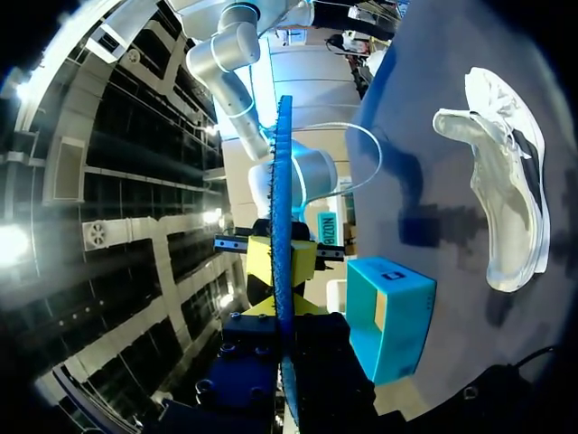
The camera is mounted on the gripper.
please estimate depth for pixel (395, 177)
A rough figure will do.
Approximately 0.51 m.
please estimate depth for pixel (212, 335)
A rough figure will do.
Approximately 5.63 m.
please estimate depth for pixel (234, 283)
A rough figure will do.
Approximately 7.34 m.
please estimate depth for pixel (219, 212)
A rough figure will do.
Approximately 6.83 m.
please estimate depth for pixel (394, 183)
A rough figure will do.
Approximately 0.53 m.
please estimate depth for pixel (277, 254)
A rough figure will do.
Approximately 0.08 m.
